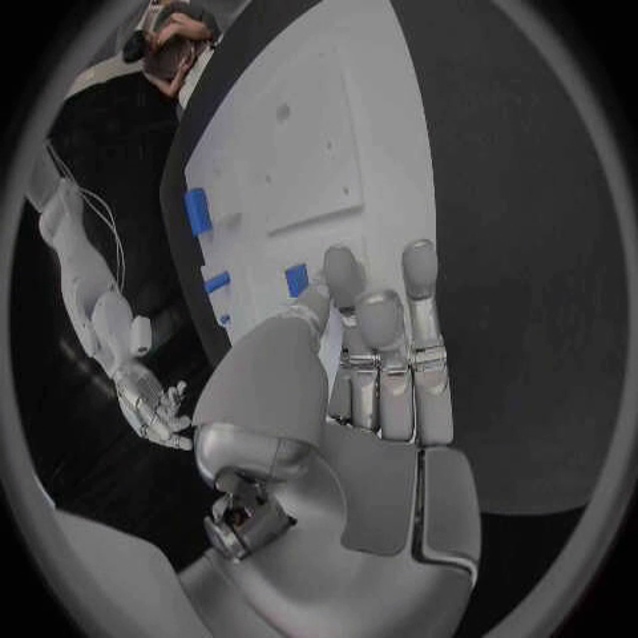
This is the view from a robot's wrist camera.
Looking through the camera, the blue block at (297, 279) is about 14.9 cm away.
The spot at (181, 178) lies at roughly 27.7 cm from the camera.
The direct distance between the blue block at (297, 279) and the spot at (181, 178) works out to 38.5 cm.
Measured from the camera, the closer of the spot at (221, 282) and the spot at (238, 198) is the spot at (238, 198).
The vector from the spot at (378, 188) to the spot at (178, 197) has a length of 46.4 cm.
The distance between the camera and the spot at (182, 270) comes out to 45.2 cm.
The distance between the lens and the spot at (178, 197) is 31.3 cm.
